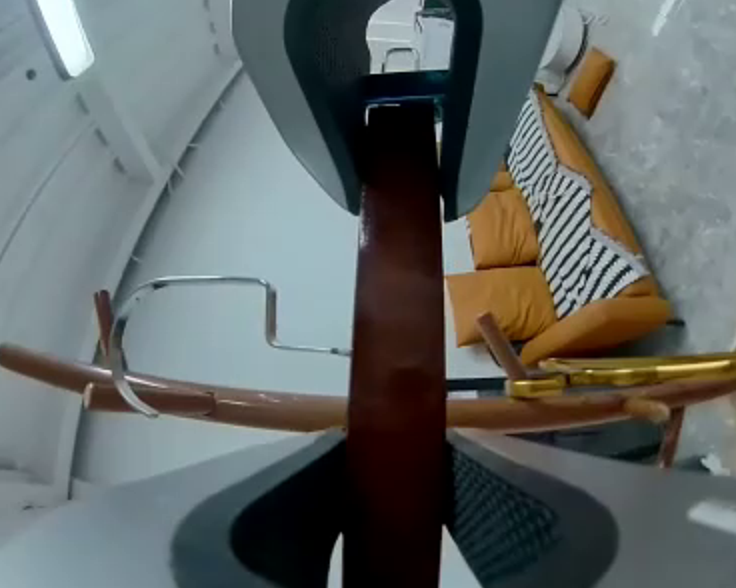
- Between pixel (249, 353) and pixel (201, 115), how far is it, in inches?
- Around 78.9 in, point to point.
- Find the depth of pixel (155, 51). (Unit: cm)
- 156.0 cm or so.
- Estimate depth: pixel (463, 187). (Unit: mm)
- Somewhere near 99 mm.
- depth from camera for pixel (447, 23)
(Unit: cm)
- About 257.6 cm from the camera.
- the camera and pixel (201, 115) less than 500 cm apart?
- Yes
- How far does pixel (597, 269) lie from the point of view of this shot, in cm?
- It's roughly 102.7 cm from the lens.
